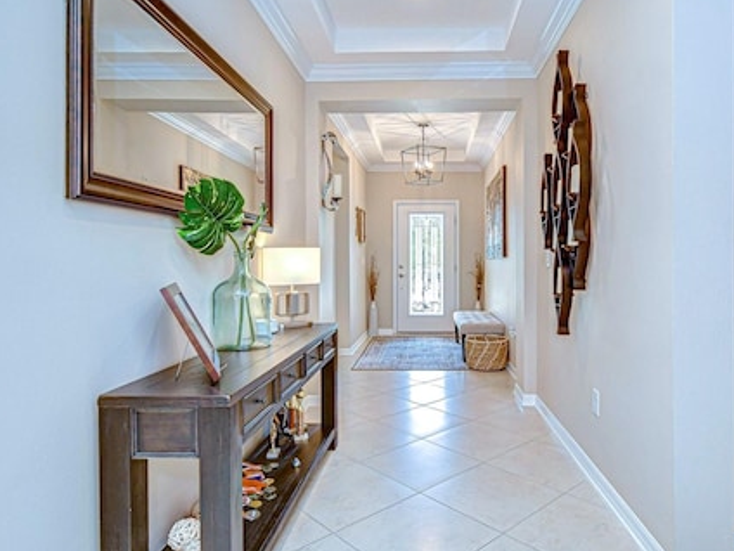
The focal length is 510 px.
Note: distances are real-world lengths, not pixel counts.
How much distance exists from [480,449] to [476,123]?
11.5 ft

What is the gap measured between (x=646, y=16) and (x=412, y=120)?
3.62 meters

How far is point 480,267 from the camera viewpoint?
745 centimetres

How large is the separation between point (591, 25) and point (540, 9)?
0.51m

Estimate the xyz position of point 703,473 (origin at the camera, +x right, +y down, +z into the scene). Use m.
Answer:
(1.13, 0.66, 1.62)

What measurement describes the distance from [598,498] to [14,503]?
2.19 metres

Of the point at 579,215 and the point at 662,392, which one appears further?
the point at 579,215

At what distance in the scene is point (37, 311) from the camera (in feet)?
4.19

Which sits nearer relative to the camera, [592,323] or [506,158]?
[592,323]

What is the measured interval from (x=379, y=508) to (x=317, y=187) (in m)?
2.34

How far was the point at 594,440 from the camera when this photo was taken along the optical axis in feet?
8.02

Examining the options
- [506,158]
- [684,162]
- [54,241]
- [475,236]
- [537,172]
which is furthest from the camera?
[475,236]

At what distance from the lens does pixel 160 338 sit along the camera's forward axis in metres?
1.83

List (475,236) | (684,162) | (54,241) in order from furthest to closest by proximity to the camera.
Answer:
(475,236), (684,162), (54,241)

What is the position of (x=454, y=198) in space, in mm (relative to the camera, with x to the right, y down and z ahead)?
(1356, -1182, 7560)

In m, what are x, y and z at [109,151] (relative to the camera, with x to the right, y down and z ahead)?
(-0.71, -0.35, 1.49)

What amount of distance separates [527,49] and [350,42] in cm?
123

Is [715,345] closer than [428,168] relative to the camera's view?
Yes

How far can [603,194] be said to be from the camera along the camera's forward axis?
2216mm

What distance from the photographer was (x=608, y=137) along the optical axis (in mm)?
2148

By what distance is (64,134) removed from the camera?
1330mm

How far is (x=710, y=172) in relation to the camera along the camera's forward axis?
1.54m

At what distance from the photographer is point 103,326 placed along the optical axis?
4.98 feet
